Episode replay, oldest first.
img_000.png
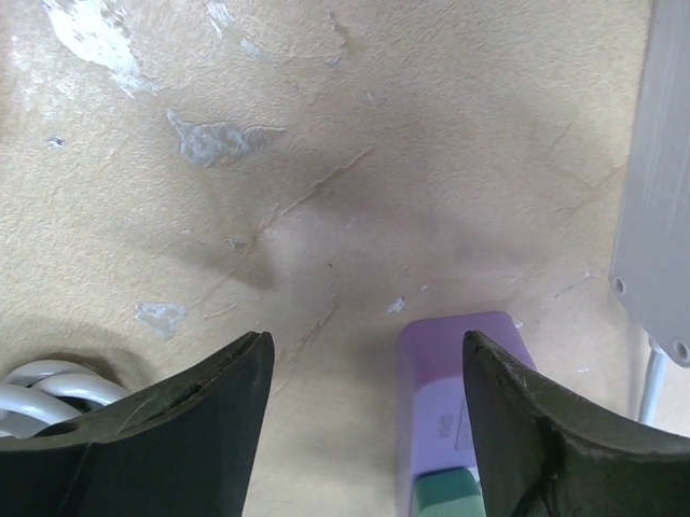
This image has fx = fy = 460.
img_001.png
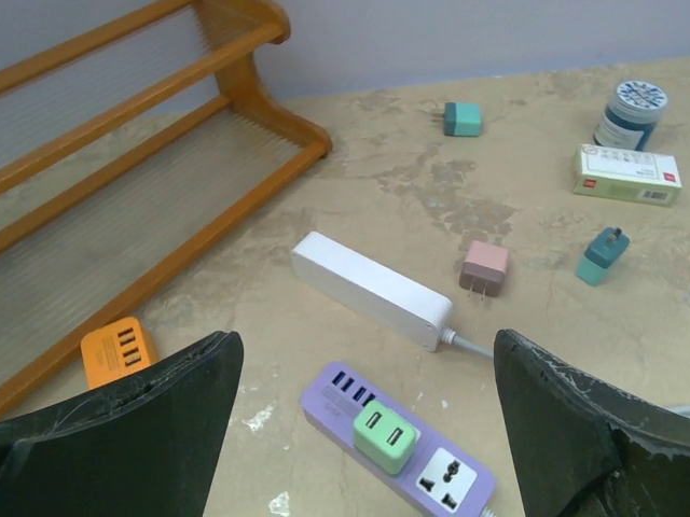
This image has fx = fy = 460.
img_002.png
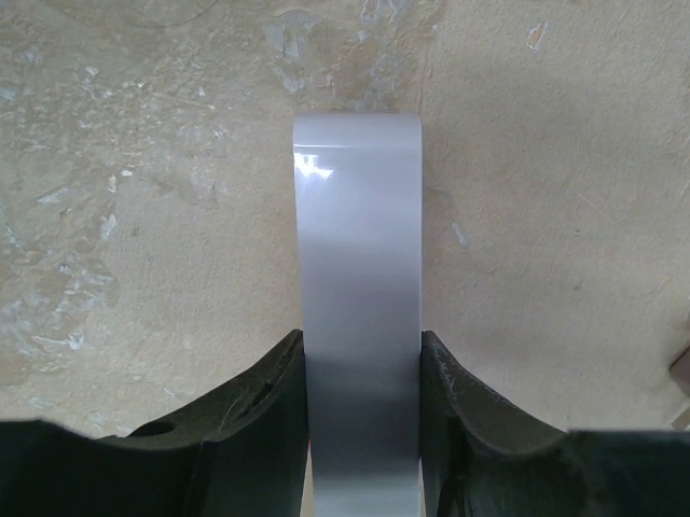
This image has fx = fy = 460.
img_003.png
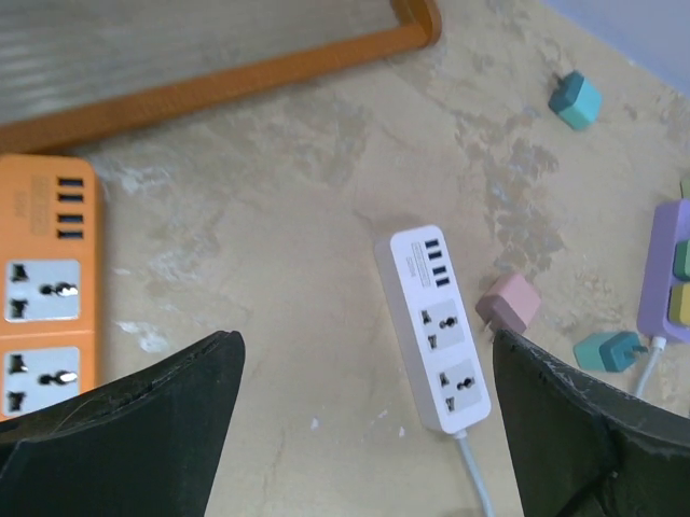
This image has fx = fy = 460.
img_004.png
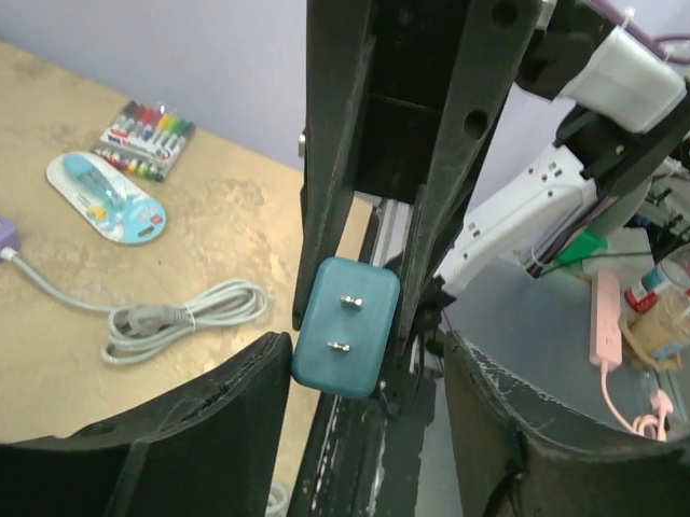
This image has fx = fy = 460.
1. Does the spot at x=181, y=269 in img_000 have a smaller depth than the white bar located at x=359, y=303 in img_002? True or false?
False.
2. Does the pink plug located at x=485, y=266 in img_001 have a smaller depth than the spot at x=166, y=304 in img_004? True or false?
True.
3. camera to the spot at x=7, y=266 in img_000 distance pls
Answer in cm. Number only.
15.3
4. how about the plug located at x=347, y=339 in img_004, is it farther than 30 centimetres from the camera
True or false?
False.
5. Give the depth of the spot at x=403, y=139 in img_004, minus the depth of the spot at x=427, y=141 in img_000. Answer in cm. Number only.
4.6
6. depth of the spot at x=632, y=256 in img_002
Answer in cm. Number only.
17.1
